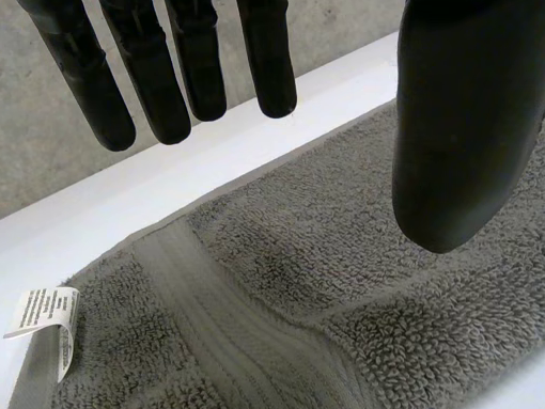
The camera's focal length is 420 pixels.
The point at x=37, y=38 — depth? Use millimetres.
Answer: 510
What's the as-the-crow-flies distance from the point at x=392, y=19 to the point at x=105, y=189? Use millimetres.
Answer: 585
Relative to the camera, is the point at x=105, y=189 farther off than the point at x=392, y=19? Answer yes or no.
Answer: No.
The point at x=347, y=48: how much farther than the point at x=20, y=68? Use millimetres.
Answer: 216
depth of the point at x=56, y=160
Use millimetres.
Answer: 555
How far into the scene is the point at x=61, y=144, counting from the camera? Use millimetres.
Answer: 553
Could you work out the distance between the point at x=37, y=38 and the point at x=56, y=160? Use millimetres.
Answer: 156
